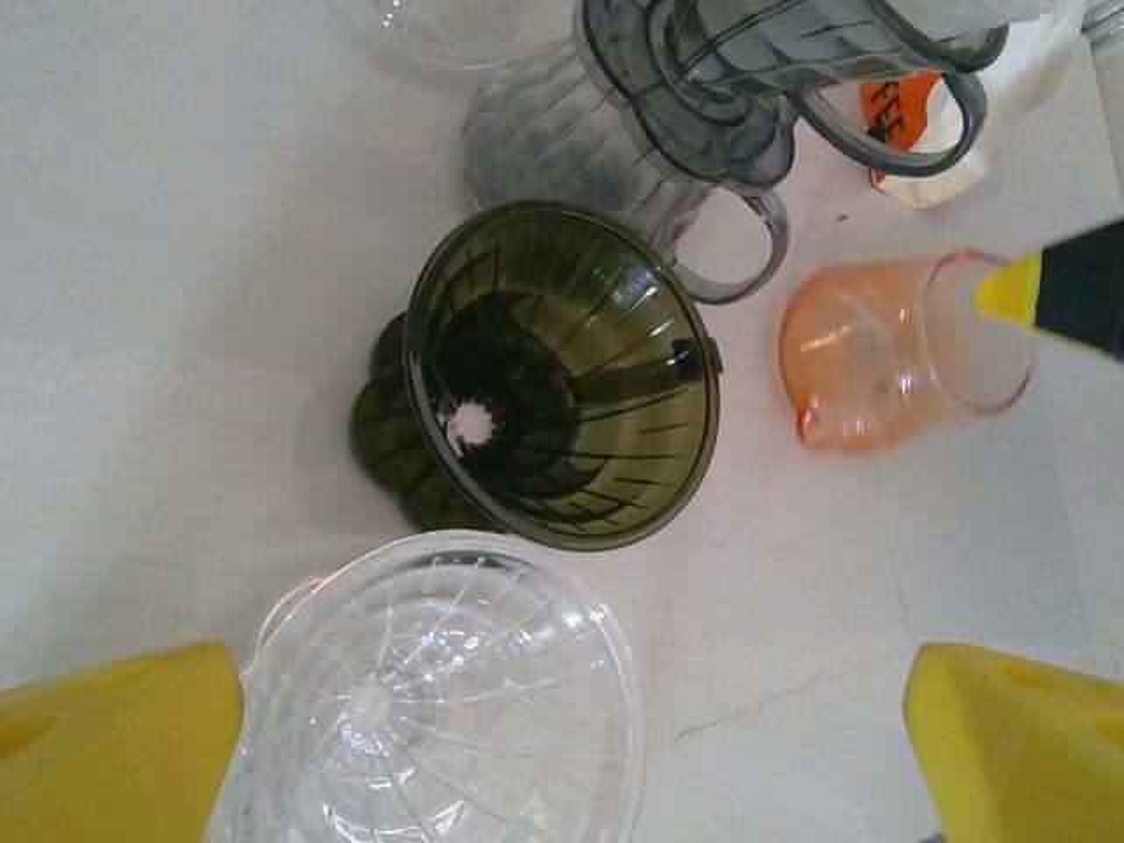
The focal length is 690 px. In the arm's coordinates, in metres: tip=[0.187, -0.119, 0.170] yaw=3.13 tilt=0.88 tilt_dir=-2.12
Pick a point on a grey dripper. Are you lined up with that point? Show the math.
Grey dripper: pixel (615, 141)
Where the gripper would land if lowered vertically: (319, 641)
Error right in the picture ≈ 0.063 m
Error up in the picture ≈ 0.158 m
Picture right, in the arm's axes = (cos(yaw), sin(yaw)) = (cos(3.13), sin(3.13)) = (-1.000, 0.012)
Picture up, in the arm's axes = (-sin(yaw), cos(yaw)) = (-0.012, -1.000)
Move = error right × picture right + error up × picture up = 0.063 × (-1.000, 0.012) + 0.158 × (-0.012, -1.000) = (-0.065, -0.157) m
New position = tip + move = (0.187, -0.119) + (-0.065, -0.157) = (0.122, -0.276) m
Distance to move = √((-0.065)² + (-0.157)²) = 0.170 m
Lined up (within 0.02 m)? 0.170 ≥ 0.02, so no
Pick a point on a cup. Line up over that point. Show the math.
Cup: pixel (879, 360)
Where the gripper would land if lowered vertically: (319, 641)
Error right in the picture ≈ 0.220 m
Error up in the picture ≈ 0.117 m
Picture right, in the arm's axes = (cos(yaw), sin(yaw)) = (cos(3.13), sin(3.13)) = (-1.000, 0.012)
Picture up, in the arm's axes = (-sin(yaw), cos(yaw)) = (-0.012, -1.000)
Move = error right × picture right + error up × picture up = 0.220 × (-1.000, 0.012) + 0.117 × (-0.012, -1.000) = (-0.221, -0.114) m
New position = tip + move = (0.187, -0.119) + (-0.221, -0.114) = (-0.034, -0.233) m
Distance to move = √((-0.221)² + (-0.114)²) = 0.249 m
Already lined up (within 0.02 m)? 0.249 ≥ 0.02, so no
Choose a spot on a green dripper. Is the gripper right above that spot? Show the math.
Green dripper: pixel (562, 378)
Where the gripper would land if lowered vertically: (319, 641)
Error right in the picture ≈ 0.073 m
Error up in the picture ≈ 0.093 m
Picture right, in the arm's axes = (cos(yaw), sin(yaw)) = (cos(3.13), sin(3.13)) = (-1.000, 0.012)
Picture up, in the arm's axes = (-sin(yaw), cos(yaw)) = (-0.012, -1.000)
Move = error right × picture right + error up × picture up = 0.073 × (-1.000, 0.012) + 0.093 × (-0.012, -1.000) = (-0.074, -0.092) m
New position = tip + move = (0.187, -0.119) + (-0.074, -0.092) = (0.113, -0.211) m
Distance to move = √((-0.074)² + (-0.092)²) = 0.118 m
Lined up (within 0.02 m)? 0.118 ≥ 0.02, so no
